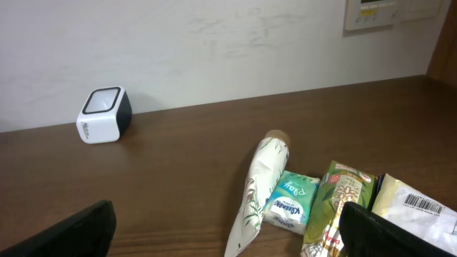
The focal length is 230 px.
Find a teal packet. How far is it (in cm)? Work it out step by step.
Location: (289, 203)
Opposite edges: (281, 227), (298, 174)
Size in the image = √((298 − 281)² + (227 − 174)²) = 56 px
Real size ≈ 7.1 cm
Distance from the camera = focal length × real size / size in the image = 230 × 7.1 / 56 = 29.2 cm
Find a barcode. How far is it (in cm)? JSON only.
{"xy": [415, 200], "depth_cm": 21.6}
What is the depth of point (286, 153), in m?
0.340
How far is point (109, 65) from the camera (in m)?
0.569
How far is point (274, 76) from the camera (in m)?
0.605
